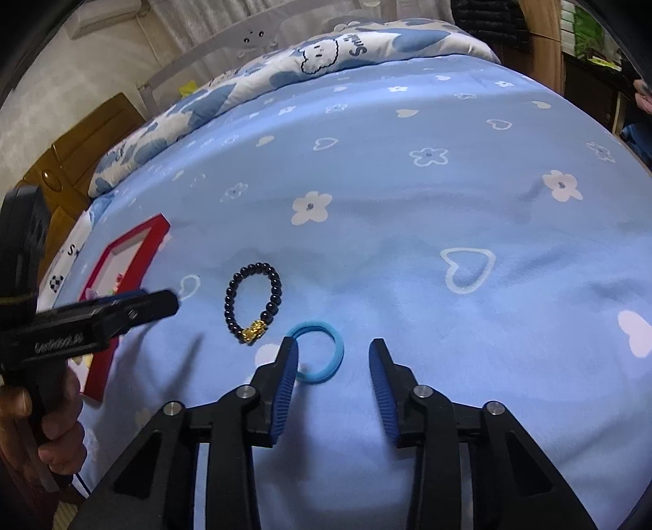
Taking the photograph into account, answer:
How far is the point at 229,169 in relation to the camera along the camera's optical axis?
0.360 metres

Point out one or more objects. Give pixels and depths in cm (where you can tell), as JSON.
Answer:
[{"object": "beaded bracelet", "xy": [252, 304]}, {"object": "pillow", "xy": [326, 53]}, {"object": "hair tie", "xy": [320, 353]}, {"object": "bedsheet", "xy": [407, 244], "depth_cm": 17.0}]

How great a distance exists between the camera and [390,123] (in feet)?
0.969

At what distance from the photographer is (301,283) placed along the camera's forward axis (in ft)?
0.593

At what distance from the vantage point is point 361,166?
0.246m

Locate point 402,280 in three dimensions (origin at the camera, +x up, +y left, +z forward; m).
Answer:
(0.000, -0.045, 0.154)

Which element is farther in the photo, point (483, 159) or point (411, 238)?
point (483, 159)

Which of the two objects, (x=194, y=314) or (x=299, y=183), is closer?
(x=194, y=314)

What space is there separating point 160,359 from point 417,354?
207 millimetres

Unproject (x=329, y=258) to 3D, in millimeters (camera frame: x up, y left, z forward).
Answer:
(16, 1, 187)

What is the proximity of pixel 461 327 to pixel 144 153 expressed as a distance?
128.8cm

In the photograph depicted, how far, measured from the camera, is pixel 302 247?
202 millimetres

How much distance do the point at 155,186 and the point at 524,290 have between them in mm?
730

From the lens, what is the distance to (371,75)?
20.07 inches

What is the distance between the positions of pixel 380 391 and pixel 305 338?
0.067 meters

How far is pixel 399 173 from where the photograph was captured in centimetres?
22.1

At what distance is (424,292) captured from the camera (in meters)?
0.145

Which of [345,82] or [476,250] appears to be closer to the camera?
[476,250]
